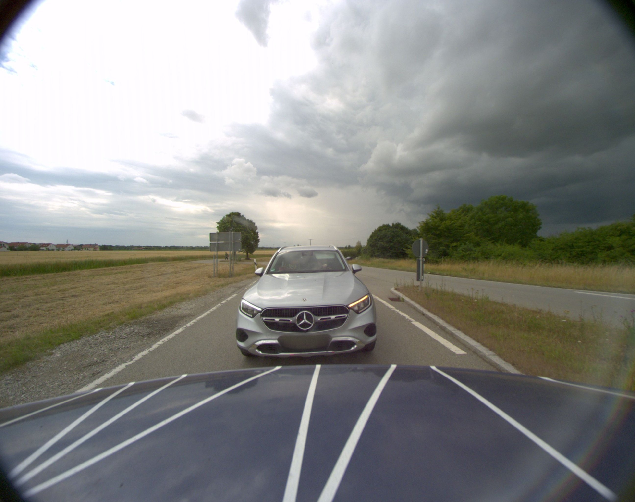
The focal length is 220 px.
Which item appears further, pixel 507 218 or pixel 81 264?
pixel 507 218

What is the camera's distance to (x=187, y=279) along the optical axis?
14.4 m

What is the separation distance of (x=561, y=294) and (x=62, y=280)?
25.1 metres

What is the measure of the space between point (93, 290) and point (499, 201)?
1381 inches

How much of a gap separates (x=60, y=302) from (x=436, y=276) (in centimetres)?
1849

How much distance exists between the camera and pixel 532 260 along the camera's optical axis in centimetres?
1840

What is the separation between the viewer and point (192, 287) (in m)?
11.0

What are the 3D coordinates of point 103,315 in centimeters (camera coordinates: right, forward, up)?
(-611, 634, -177)

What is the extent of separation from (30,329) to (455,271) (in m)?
20.3

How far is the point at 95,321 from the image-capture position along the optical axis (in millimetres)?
5754

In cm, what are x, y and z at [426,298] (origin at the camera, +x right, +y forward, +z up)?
(312, 649, -130)

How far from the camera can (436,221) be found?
2367 centimetres

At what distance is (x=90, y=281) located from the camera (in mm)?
12834

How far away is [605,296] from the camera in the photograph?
26.4 feet

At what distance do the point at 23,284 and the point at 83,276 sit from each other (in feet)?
12.9

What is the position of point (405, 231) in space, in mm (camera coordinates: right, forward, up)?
(19261, 49516, 4911)

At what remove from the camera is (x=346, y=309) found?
2.71 m

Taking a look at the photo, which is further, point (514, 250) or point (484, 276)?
point (514, 250)

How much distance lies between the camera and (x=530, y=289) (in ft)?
31.0

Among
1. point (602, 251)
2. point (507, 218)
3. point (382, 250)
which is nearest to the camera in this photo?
point (602, 251)

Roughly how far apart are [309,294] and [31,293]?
14308 mm

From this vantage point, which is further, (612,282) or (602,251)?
(602,251)

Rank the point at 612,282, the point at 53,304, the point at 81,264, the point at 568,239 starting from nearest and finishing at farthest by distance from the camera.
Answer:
the point at 53,304, the point at 612,282, the point at 568,239, the point at 81,264
